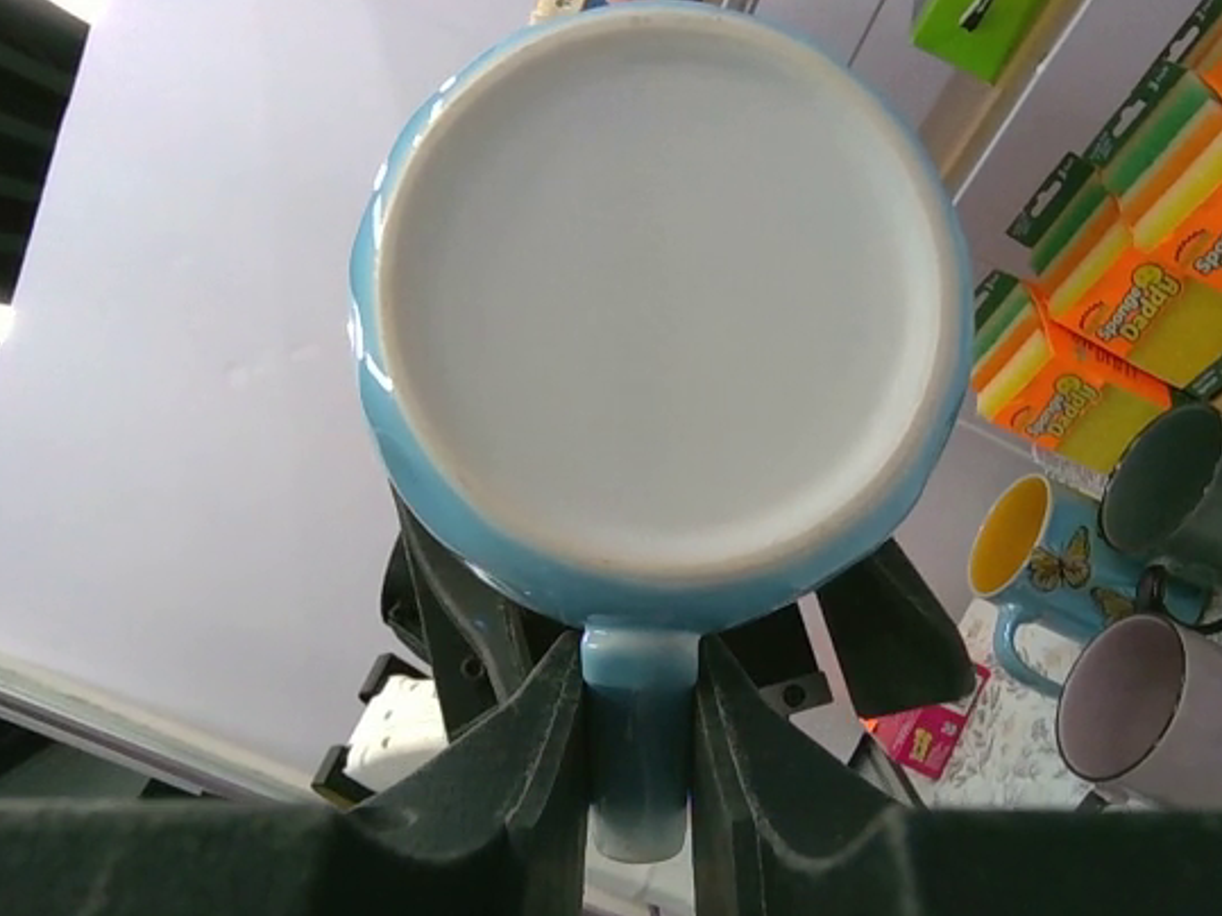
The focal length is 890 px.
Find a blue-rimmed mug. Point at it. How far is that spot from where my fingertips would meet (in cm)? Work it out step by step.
Where the fingertips would meet: pixel (643, 648), depth ≈ 14.9 cm
Blue-rimmed mug: pixel (658, 325), depth ≈ 10.6 cm
Forward = object depth - fingertip depth = 10.6 - 14.9 = -4.3 cm
Right of the fingertips ≈ 0.2 cm
Down from the fingertips ≈ -4.4 cm
Total distance = sqrt(forward^2 + right^2 + down^2) = sqrt((-4.3)^2 + 0.2^2 + (-4.4)^2) = 6.2 cm
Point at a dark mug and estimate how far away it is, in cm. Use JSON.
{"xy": [1198, 529], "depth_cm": 44.1}
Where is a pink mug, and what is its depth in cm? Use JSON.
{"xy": [1173, 722], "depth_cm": 39.8}
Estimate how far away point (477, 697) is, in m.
0.225
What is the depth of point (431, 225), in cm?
10.6
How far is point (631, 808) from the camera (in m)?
0.123
